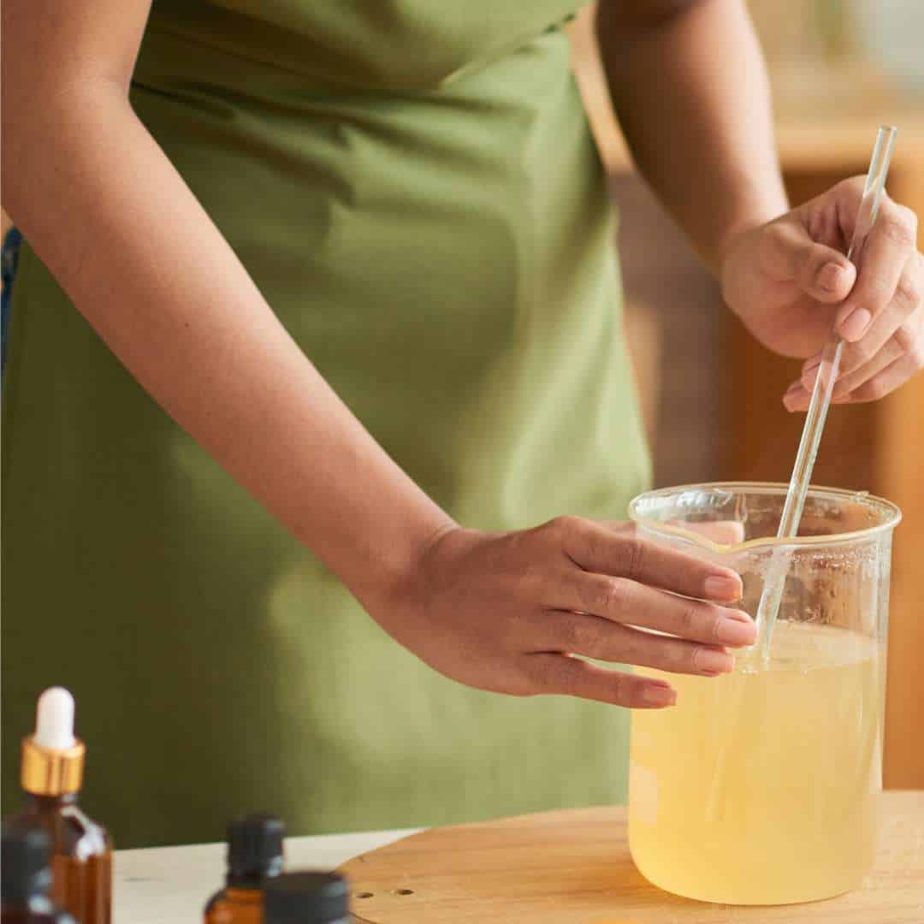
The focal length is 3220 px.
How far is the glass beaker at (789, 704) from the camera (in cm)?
129.8
